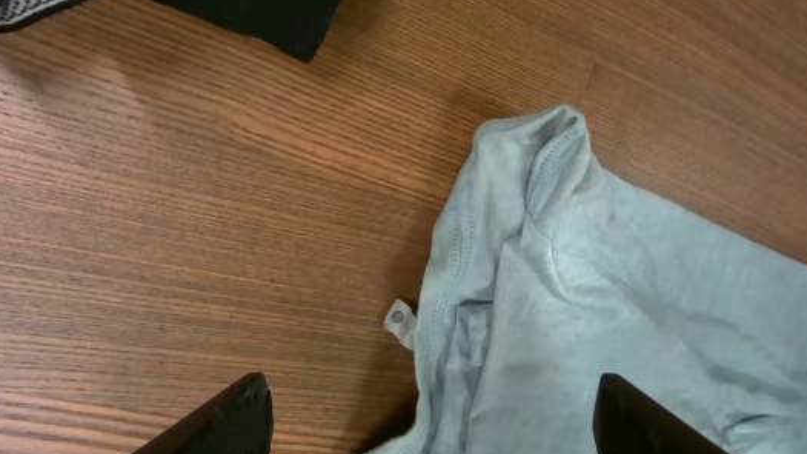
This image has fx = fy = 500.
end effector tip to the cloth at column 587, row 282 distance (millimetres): 210
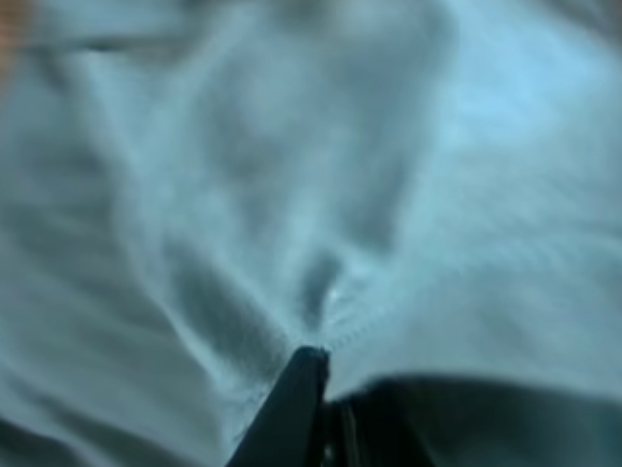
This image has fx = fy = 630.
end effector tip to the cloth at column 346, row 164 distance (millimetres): 45
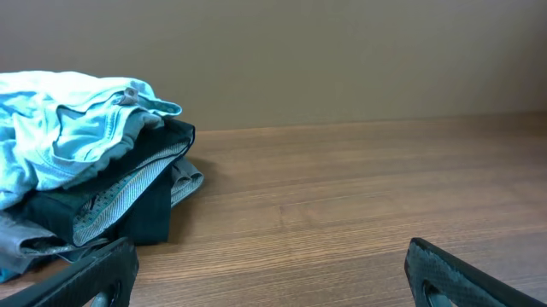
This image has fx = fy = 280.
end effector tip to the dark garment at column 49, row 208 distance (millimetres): 251
